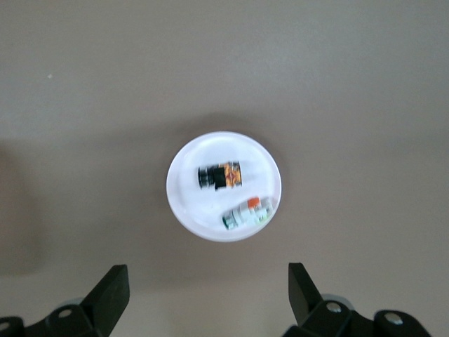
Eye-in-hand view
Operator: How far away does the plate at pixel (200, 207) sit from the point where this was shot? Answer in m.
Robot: 0.464 m
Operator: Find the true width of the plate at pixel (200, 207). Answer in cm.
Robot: 18.6 cm
